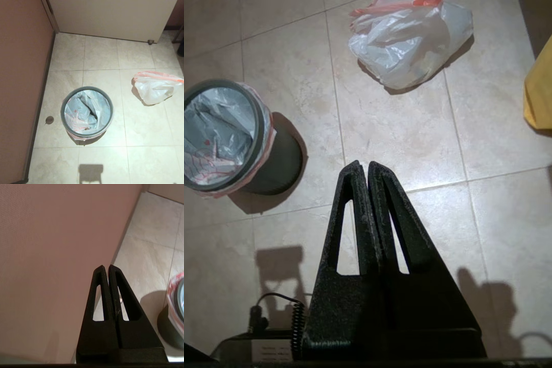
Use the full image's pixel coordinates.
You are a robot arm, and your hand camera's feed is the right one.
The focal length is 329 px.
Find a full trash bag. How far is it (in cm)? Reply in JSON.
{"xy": [409, 41], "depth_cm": 72.0}
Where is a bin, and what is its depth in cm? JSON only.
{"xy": [278, 163], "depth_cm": 83.0}
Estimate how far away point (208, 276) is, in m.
1.001
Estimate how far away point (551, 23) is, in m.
0.785
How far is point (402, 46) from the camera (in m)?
0.725
